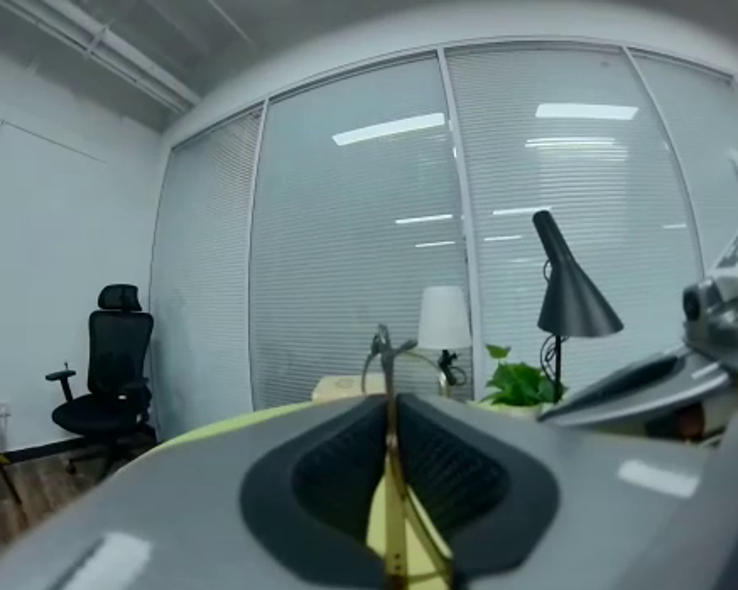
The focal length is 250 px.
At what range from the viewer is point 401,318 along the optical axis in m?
1.030

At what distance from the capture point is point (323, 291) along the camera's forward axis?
3.765 feet

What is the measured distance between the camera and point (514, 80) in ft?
2.856

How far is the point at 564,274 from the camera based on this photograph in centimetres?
36.9

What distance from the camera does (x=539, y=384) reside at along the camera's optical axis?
48.2 centimetres

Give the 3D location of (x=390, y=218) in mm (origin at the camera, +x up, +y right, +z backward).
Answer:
(327, 94, -1057)

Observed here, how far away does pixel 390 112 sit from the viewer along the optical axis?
42.27 inches

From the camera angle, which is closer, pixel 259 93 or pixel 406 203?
pixel 406 203

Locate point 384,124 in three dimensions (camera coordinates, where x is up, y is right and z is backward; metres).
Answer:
(0.834, 0.068, -1.082)

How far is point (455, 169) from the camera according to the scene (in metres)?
0.970

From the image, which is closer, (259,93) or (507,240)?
(507,240)

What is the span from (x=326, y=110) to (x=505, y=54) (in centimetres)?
102.7

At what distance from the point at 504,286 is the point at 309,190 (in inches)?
39.39

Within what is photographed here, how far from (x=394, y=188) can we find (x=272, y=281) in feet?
2.437

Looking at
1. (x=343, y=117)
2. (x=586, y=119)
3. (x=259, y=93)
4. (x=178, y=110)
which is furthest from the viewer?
(x=178, y=110)

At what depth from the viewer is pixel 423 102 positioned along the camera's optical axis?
1020 millimetres

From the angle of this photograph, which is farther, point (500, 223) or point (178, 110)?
point (178, 110)

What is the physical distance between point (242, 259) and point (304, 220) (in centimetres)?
43.6

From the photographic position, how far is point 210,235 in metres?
1.426

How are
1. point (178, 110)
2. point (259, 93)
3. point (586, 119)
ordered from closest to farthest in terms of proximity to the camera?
point (586, 119) → point (259, 93) → point (178, 110)

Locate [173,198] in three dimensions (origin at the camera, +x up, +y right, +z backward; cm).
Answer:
(70.1, -151.6, -161.1)

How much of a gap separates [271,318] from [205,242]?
728 millimetres

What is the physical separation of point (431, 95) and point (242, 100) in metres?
1.342
